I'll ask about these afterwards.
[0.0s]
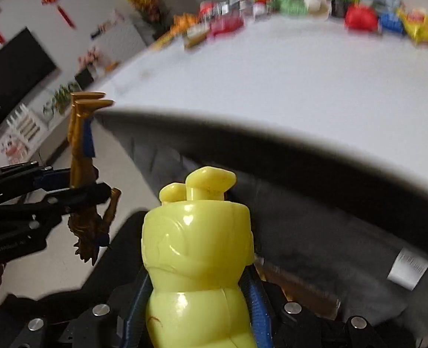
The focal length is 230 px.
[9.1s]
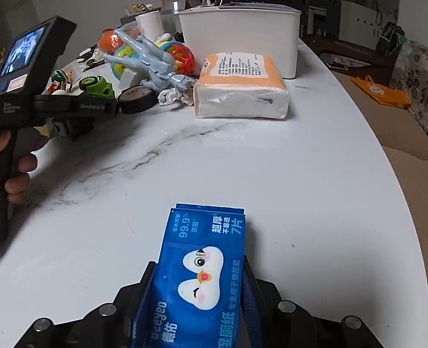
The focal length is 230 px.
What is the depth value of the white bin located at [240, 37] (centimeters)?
about 26.6 centimetres

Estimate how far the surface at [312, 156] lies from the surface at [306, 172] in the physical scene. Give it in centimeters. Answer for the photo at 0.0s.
about 2.1 centimetres

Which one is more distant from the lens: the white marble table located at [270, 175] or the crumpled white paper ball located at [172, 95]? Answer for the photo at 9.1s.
the crumpled white paper ball

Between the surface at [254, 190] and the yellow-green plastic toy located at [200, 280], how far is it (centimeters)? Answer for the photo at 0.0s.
about 19.5 centimetres

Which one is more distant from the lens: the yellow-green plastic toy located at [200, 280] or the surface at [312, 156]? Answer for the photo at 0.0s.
the surface at [312, 156]

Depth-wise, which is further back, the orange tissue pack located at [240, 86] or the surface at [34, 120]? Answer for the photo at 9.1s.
the orange tissue pack located at [240, 86]

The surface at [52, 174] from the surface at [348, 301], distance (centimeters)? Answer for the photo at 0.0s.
about 43.4 centimetres

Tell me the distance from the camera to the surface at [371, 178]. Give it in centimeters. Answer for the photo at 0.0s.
about 11.3 centimetres

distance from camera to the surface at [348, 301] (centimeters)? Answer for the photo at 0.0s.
about 28.2 centimetres

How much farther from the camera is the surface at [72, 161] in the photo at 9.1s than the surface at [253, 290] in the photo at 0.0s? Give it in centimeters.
12.9 centimetres

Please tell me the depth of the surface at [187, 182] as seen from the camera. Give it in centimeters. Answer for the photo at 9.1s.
about 17.4 centimetres

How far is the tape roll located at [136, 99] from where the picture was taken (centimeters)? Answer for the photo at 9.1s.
about 25.4 centimetres

